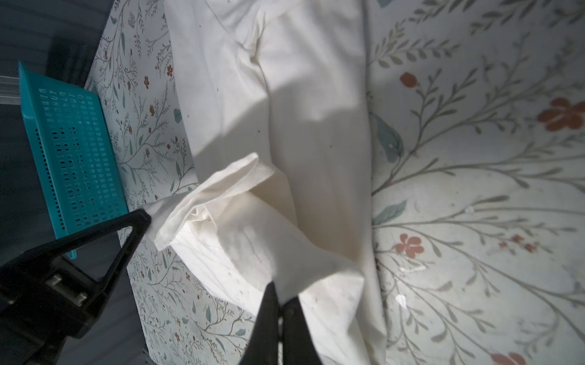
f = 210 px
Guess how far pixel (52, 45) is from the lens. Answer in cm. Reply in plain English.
Looking through the camera, pixel (52, 45) is about 43.8 centimeters away.
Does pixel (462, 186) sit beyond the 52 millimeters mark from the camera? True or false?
true
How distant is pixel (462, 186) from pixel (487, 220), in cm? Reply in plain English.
As the crow flies, pixel (487, 220) to pixel (462, 186) is 2.0 centimeters.
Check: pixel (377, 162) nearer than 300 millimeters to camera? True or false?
true
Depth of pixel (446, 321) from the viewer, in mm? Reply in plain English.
In camera coordinates, pixel (446, 321) has a depth of 128 millimeters.
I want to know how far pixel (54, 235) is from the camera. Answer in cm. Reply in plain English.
The distance from the camera to pixel (54, 235) is 52.6 centimeters.
